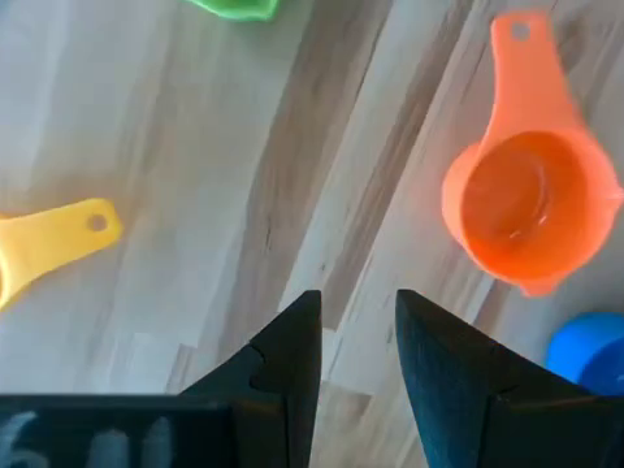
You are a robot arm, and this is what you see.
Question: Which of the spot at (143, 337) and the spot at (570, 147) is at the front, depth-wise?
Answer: the spot at (570, 147)

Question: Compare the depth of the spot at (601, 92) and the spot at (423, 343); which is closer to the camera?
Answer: the spot at (423, 343)

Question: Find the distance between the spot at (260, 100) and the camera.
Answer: about 26.1 cm

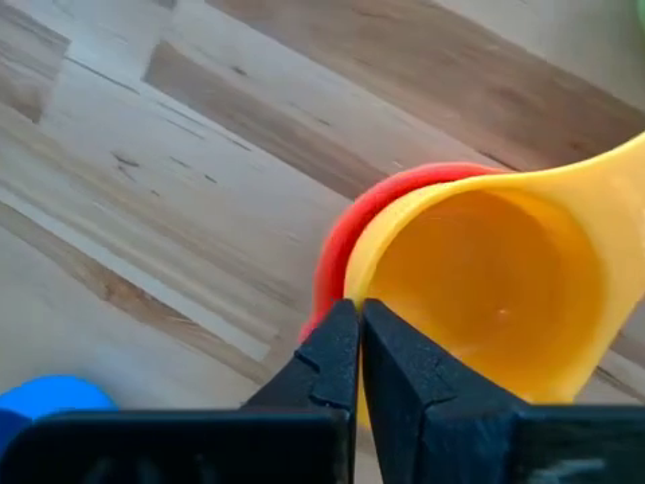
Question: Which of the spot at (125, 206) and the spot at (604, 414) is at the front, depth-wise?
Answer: the spot at (604, 414)

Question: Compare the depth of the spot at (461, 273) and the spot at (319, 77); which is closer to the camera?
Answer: the spot at (461, 273)

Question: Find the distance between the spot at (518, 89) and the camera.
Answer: about 17.7 cm

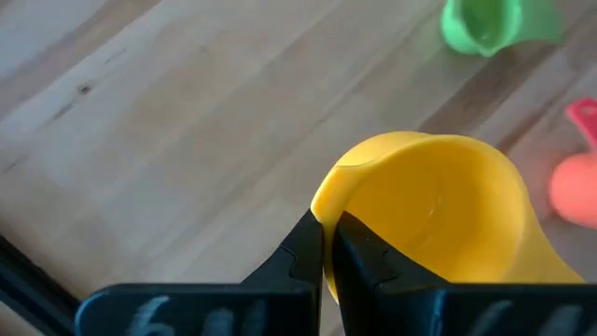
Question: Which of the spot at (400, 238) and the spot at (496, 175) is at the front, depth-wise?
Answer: the spot at (496, 175)

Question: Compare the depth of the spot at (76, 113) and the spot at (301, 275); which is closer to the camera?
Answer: the spot at (301, 275)

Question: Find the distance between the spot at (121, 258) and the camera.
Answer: about 23.9 cm

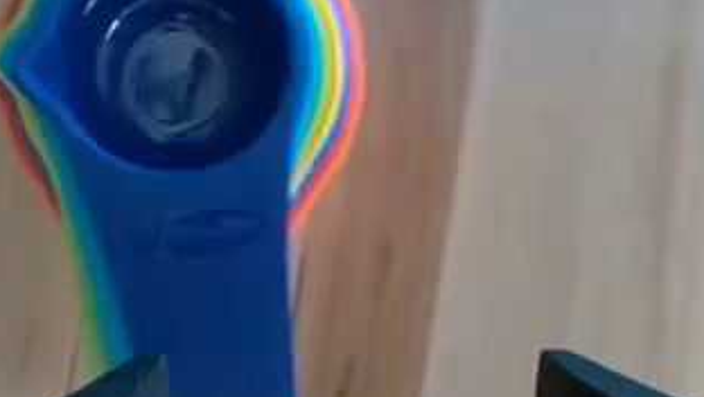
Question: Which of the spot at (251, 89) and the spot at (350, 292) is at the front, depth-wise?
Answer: the spot at (251, 89)

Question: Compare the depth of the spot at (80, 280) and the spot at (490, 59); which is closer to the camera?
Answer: the spot at (80, 280)

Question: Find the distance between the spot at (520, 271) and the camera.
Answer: about 23.5 cm

